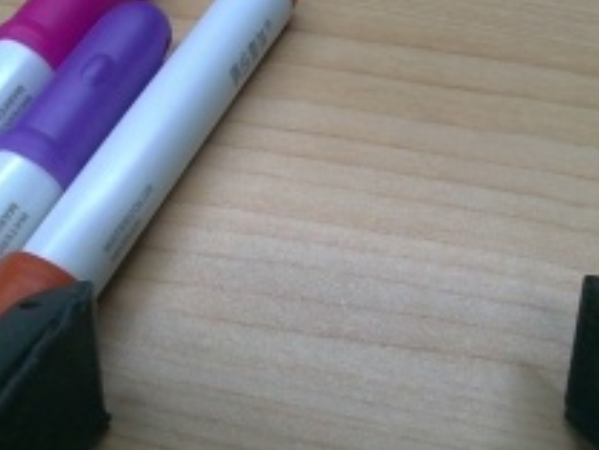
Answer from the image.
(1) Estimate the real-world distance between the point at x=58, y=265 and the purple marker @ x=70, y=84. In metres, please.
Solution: 0.036 m
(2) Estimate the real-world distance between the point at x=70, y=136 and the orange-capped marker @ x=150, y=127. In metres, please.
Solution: 0.014 m
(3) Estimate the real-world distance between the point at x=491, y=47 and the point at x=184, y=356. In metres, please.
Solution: 0.100 m
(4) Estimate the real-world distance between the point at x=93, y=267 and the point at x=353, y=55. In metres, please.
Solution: 0.079 m
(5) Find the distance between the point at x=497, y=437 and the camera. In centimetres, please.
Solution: 10.0 cm
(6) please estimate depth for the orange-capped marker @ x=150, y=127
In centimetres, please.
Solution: 11.2 cm
